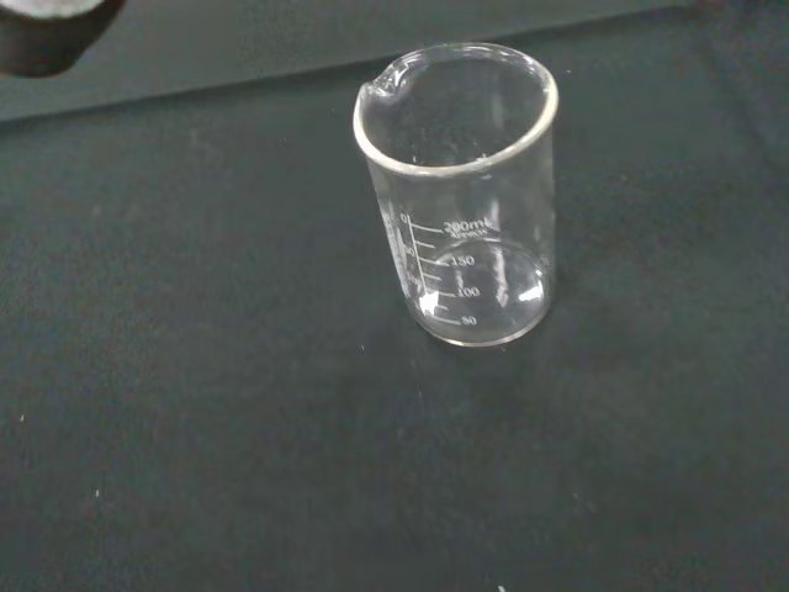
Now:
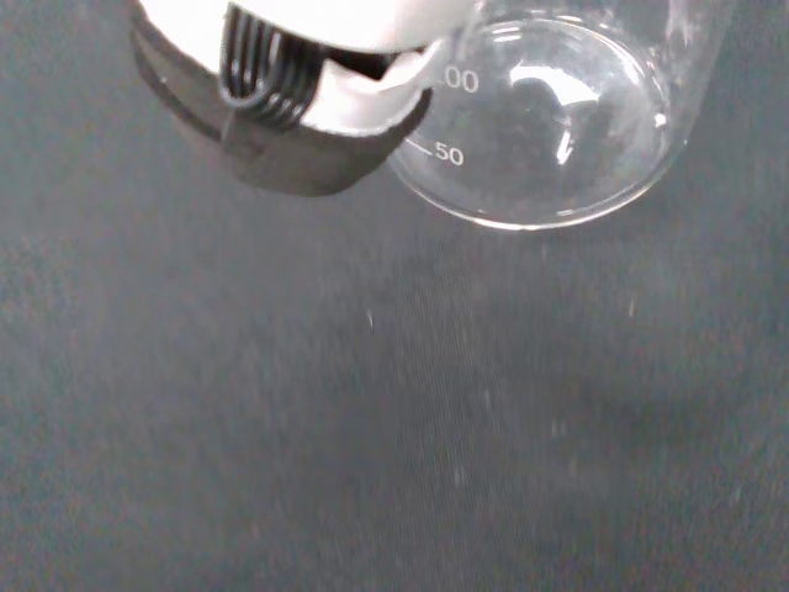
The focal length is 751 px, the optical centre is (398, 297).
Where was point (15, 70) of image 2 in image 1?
[141, 165]
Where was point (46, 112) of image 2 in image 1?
[163, 197]
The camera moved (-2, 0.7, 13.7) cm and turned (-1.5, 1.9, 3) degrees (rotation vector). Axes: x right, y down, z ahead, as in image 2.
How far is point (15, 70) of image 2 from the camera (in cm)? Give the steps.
Same point in image 1: (141, 165)
Lens distortion: small
Corrected for the turn = (141, 165) rotated by (1.5, -1.9, -3) degrees = (104, 157)
Disparity in x = 104 - 15 = 89 px
Pixels from centre = 104 - 398 = -294 px
Depth = (focal length * move right - pixels from centre * move ahead) / disparity = (751 * (-2) - (-294) * 13.7) / 89 = (-1502 - (-4027.8)) / 89 = 2525.8 / 89 = 28.4 cm
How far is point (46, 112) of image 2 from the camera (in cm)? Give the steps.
Same point in image 1: (163, 197)
Lens distortion: small
Corrected for the turn = (163, 197) rotated by (1.5, -1.9, -3) degrees = (129, 189)
Disparity in x = 129 - 46 = 83 px
Pixels from centre = 129 - 398 = -269 px
Depth = (focal length * move right - pixels from centre * move ahead) / disparity = (751 * (-2) - (-269) * 13.7) / 83 = (-1502 - (-3685.3)) / 83 = 2183.3 / 83 = 26.3 cm
